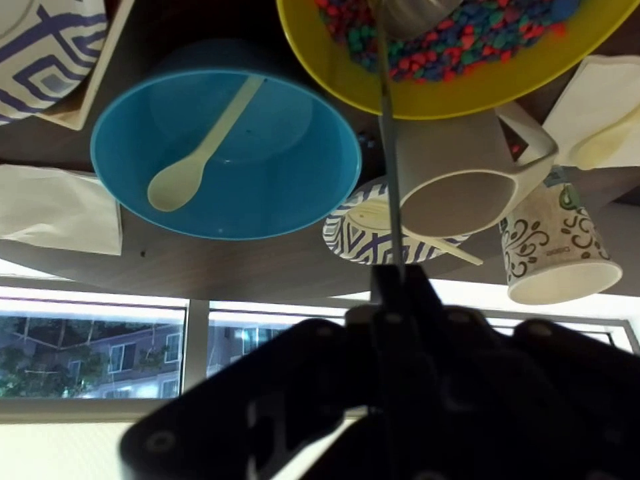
Of the two, the spot at pixel [458, 299] and the pale spoon at pixel [177, 183], the one nearest the camera is the pale spoon at pixel [177, 183].
Along the camera's viewing axis, the blue bowl at pixel [277, 201] is 15.7 inches out.
The direct distance between the spot at pixel [54, 47] and the blue bowl at pixel [277, 201] works out to 7.5 inches.
The spot at pixel [523, 175] has a depth from the camera of 11.9 inches.
The 3D distance between the pale spoon at pixel [177, 183] and the spot at pixel [523, 175] comes to 9.4 inches.
